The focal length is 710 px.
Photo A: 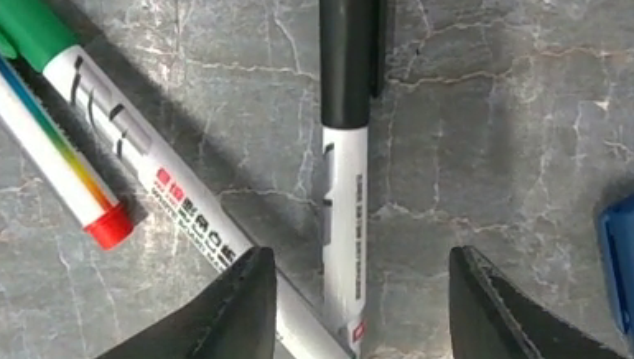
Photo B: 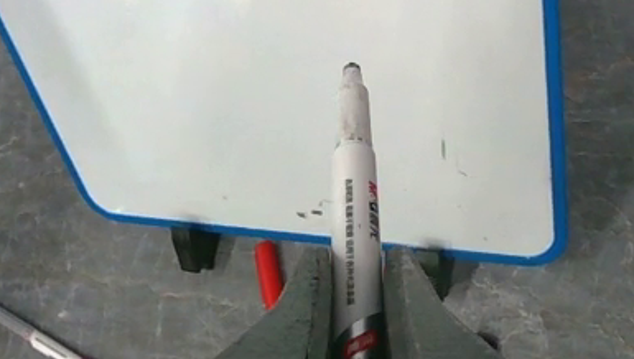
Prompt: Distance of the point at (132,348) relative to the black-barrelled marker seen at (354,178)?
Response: 13.8 inches.

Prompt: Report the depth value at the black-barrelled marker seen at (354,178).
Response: 5.9 inches.

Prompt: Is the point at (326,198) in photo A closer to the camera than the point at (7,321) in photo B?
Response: Yes.

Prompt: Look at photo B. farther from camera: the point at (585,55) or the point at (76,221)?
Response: The point at (76,221).

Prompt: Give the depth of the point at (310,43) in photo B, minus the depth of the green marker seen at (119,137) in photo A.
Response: 6.5 inches.

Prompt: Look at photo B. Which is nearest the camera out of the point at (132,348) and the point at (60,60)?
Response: The point at (60,60).

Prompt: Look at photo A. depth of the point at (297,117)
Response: 6.5 inches.

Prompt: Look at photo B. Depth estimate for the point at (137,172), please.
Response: 16.8 inches.

